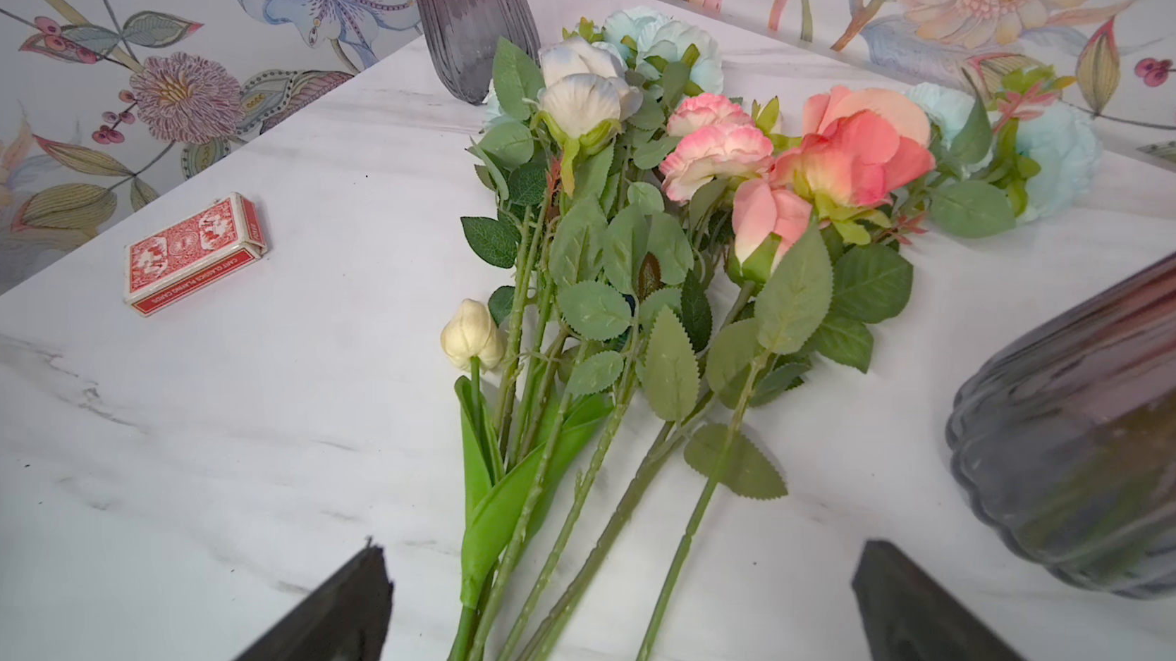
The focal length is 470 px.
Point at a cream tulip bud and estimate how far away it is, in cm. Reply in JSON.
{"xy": [469, 337], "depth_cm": 27.9}
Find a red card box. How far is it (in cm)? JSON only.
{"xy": [215, 243], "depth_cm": 37.2}
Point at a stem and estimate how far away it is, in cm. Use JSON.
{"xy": [723, 460], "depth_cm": 23.5}
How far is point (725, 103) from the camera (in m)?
0.320
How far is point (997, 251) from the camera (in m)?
0.304
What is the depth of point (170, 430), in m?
0.307
